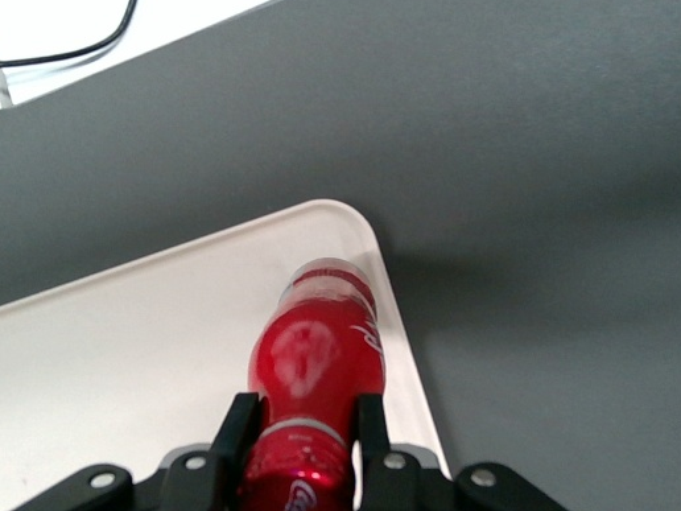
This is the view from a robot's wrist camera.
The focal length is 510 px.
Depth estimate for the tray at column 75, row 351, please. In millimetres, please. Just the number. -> 358
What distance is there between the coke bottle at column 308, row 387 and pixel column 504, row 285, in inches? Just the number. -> 7.7
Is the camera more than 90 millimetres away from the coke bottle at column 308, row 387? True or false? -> True
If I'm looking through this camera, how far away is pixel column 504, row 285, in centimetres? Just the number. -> 31.2
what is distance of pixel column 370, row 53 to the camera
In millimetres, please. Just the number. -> 315
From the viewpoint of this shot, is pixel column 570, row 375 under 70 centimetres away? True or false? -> True
